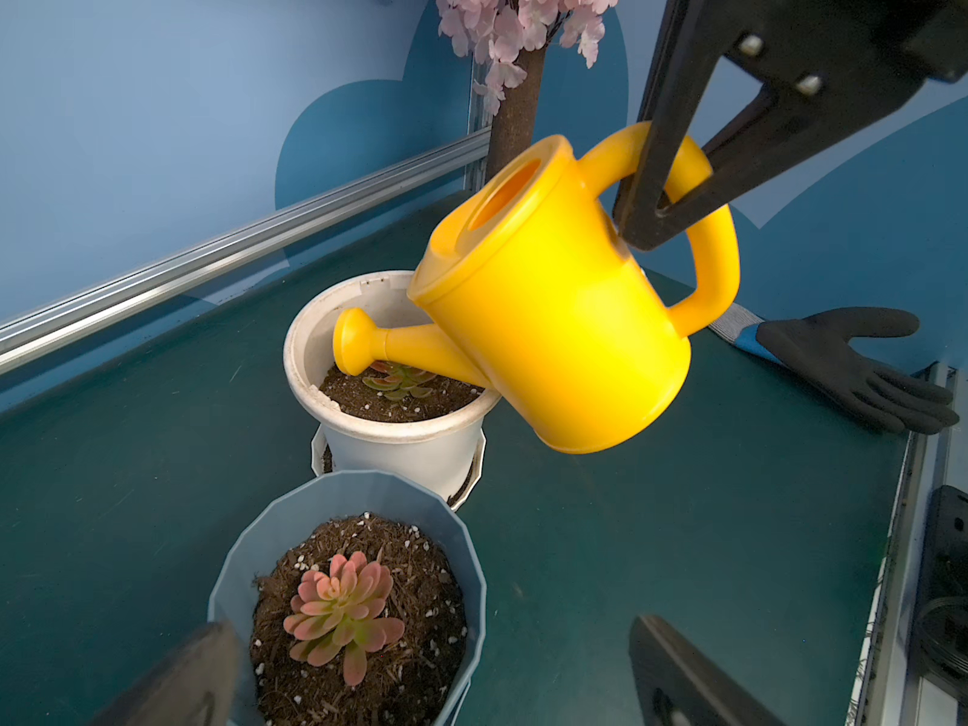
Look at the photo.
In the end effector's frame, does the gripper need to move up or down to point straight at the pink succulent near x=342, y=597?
down

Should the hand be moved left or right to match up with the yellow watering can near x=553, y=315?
right

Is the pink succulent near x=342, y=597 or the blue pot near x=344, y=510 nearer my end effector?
the pink succulent

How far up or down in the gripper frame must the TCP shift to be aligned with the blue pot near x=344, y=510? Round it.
down: 4 in

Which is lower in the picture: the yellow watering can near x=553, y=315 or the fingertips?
the fingertips

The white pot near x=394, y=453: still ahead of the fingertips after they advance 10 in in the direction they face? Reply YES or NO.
NO

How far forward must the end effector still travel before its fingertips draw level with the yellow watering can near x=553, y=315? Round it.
4 in

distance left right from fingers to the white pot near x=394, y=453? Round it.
left: 1 in

